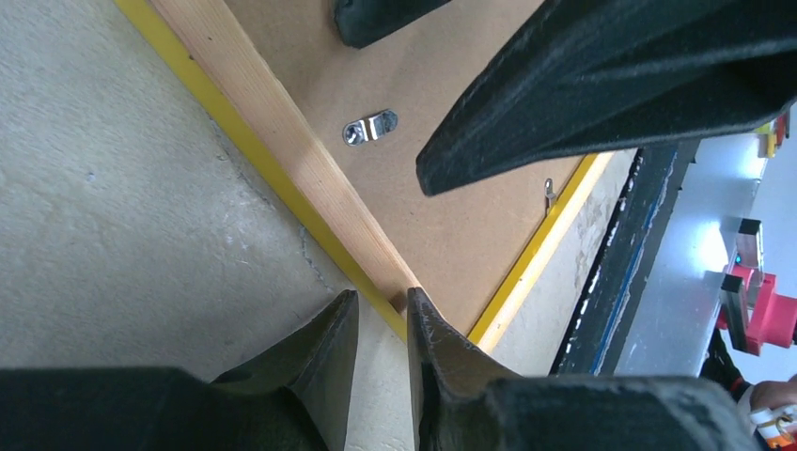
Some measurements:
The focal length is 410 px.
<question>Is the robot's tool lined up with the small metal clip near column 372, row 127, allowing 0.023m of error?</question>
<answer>No</answer>
